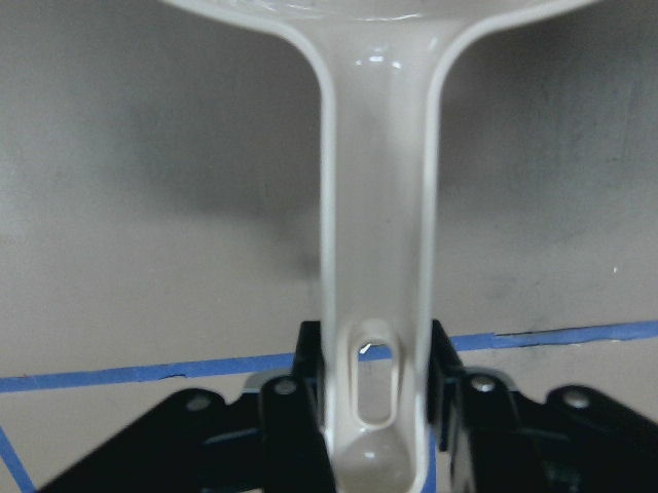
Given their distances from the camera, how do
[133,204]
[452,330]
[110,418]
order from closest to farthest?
[133,204] < [452,330] < [110,418]

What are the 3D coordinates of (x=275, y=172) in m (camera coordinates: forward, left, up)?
(0.210, 0.026, 0.033)

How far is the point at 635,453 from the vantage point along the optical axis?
0.290ft

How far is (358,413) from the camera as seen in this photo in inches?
6.39

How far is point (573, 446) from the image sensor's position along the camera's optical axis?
0.099 meters

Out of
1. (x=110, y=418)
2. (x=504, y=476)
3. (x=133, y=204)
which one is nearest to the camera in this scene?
(x=504, y=476)

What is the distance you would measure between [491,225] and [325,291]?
9.8 cm

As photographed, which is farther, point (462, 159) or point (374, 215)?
point (462, 159)

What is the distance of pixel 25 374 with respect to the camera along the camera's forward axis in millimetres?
252

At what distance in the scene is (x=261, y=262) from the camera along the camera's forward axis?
0.227 metres

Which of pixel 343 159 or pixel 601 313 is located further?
pixel 601 313

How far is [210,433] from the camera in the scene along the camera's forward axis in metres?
0.097

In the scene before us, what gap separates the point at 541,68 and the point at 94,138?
18.9cm

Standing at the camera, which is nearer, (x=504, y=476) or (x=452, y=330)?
(x=504, y=476)

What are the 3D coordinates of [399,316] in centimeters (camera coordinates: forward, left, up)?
(17.1, -2.4, -2.6)

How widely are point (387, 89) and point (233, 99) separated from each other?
2.81 inches

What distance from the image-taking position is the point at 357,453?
6.31 inches

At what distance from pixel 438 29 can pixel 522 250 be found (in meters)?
0.111

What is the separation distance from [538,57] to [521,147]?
36 mm

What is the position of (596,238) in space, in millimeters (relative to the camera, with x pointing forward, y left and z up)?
(216, -120, 3)

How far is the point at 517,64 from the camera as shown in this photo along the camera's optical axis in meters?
0.190

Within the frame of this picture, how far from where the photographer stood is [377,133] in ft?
0.534

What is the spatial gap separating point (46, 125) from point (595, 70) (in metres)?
0.230
